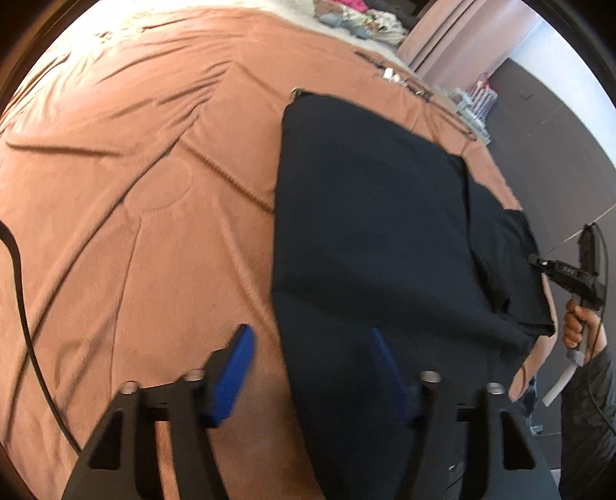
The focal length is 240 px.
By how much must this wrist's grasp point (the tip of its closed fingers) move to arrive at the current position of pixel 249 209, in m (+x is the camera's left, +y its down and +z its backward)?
(0.036, -0.069, -0.007)

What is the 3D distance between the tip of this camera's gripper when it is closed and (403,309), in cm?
5.8

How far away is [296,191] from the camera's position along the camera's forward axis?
5.37 inches

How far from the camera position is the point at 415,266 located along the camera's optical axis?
0.147 meters

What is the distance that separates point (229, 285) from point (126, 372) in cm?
7.1

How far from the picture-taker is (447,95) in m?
1.027

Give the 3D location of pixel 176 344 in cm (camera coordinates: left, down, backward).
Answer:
(6.2, 3.7, -9.3)

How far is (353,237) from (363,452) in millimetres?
121

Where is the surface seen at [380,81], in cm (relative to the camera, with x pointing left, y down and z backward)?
(-14.9, -38.7, -36.7)

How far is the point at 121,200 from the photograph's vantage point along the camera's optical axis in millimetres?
107

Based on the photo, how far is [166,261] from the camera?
4.20 inches

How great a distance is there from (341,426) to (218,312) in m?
0.084

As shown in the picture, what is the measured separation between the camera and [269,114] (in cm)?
19.0

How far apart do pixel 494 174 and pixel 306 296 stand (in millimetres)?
622

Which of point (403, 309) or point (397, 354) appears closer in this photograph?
point (397, 354)

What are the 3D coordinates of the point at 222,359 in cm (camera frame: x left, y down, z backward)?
(3.3, 3.6, -8.1)

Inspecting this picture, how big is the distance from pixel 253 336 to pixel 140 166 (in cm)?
13.4

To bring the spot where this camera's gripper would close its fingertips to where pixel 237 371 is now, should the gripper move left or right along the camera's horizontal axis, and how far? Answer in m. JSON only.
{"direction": "left", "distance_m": 0.028}

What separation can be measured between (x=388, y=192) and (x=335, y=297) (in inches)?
3.59

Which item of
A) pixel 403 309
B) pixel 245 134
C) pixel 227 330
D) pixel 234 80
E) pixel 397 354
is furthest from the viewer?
pixel 234 80

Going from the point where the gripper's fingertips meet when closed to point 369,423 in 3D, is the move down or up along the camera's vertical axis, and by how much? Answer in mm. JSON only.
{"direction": "down", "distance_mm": 47}

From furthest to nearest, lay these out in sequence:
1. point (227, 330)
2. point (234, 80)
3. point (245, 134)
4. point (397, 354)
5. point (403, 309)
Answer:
1. point (234, 80)
2. point (245, 134)
3. point (403, 309)
4. point (227, 330)
5. point (397, 354)

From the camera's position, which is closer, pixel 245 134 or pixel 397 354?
pixel 397 354

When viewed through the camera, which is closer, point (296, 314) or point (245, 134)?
point (296, 314)

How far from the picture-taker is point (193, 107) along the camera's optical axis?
16.2 cm

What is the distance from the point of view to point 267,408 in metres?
0.097

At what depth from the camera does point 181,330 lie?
9.7cm
